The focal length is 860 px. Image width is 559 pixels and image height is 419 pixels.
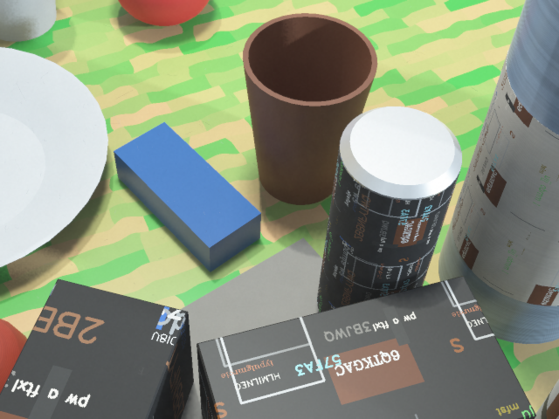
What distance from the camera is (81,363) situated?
0.37 m

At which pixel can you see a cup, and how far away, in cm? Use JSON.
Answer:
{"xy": [304, 73], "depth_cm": 50.3}

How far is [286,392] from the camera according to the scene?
0.36m

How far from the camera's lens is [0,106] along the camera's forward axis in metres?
0.55

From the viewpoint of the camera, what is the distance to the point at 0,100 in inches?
21.58

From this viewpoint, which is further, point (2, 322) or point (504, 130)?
point (2, 322)

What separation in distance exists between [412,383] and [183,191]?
0.19 metres

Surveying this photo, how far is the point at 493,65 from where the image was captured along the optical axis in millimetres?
598

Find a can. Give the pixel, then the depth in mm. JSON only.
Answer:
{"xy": [386, 204], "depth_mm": 359}

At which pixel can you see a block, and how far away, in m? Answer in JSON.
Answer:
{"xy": [188, 195], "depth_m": 0.486}

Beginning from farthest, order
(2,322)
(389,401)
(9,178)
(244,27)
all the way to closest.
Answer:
1. (244,27)
2. (9,178)
3. (2,322)
4. (389,401)

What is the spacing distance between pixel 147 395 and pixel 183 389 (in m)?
0.06

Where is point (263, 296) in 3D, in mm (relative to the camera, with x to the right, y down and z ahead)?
(-9, 48, 474)

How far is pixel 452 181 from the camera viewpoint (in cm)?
36.0

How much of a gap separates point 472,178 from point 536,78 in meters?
0.09

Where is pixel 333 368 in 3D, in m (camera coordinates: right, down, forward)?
(0.023, 0.068, 0.367)

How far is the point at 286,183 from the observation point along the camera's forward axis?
0.50 metres

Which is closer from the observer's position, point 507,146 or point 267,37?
point 507,146

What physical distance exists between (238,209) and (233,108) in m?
0.10

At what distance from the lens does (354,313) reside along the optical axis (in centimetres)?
38.4
